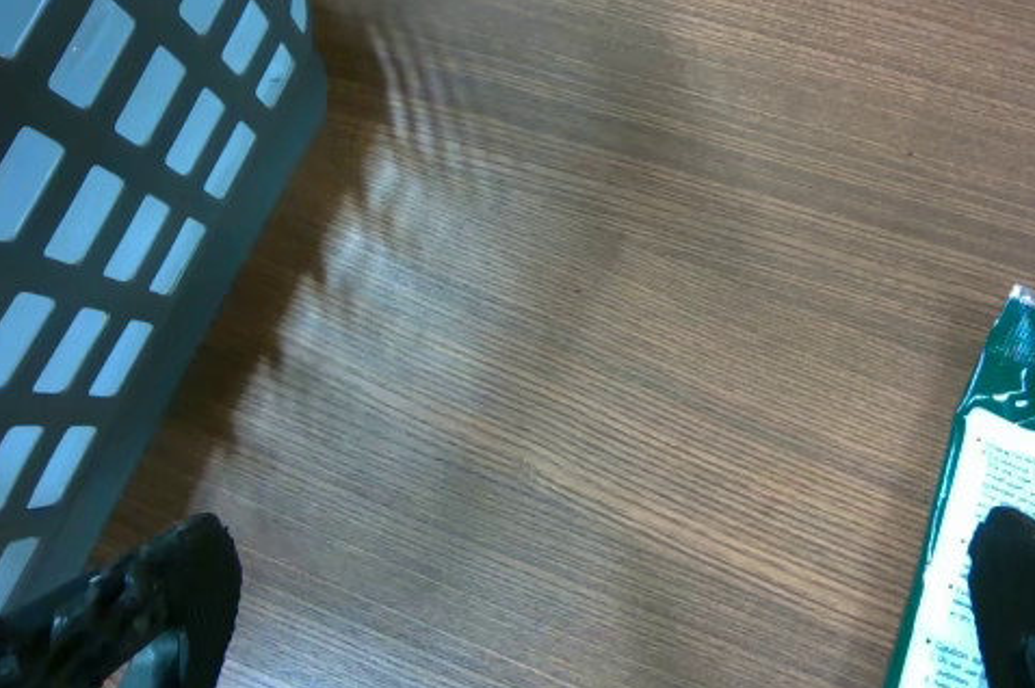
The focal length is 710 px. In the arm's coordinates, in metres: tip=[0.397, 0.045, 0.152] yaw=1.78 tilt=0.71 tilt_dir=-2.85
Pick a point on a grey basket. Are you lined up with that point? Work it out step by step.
Grey basket: at (120, 74)
Where the gripper would land if it went straight down: (633, 511)
Offset right in the image ≈ -0.131 m
Offset up in the image ≈ 0.111 m
Image right, in the arm's axes = (cos(yaw), sin(yaw)) = (cos(1.78), sin(1.78)) = (-0.208, 0.978)
Image up, in the arm's axes = (-sin(yaw), cos(yaw)) = (-0.978, -0.208)
Move = offset right × image right + offset up × image up = -0.131 × (-0.208, 0.978) + 0.111 × (-0.978, -0.208) = (-0.081, -0.151) m
Goal = tip + move = (0.397, 0.045) + (-0.081, -0.151) = (0.316, -0.106) m
Distance to move = √((-0.081)² + (-0.151)²) = 0.171 m
Lined up (within 0.02 m)? 0.171 ≥ 0.02, so no
